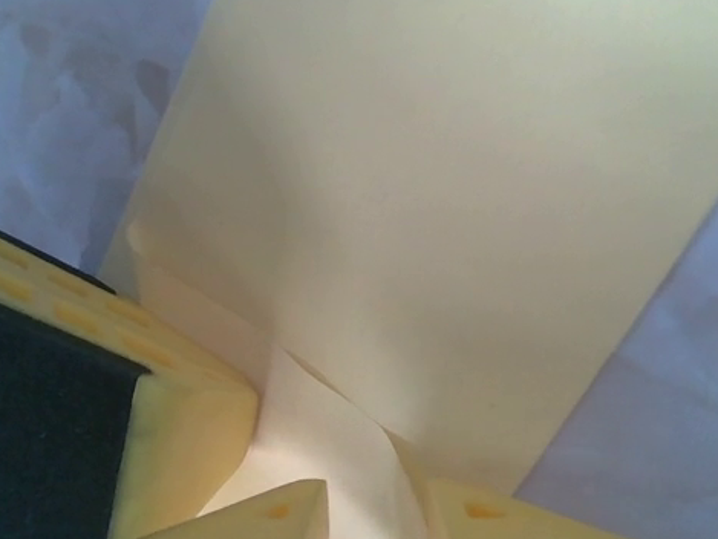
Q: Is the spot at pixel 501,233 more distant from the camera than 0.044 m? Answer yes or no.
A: Yes.
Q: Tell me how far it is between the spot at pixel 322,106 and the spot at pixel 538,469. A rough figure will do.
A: ~0.07 m.
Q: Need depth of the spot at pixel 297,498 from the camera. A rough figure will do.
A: ~0.08 m.
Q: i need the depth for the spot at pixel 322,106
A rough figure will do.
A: ~0.11 m.
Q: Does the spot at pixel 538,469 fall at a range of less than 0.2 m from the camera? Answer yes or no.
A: Yes.
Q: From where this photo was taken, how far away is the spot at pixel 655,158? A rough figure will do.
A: ~0.09 m.
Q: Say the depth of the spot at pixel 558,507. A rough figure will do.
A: ~0.10 m.
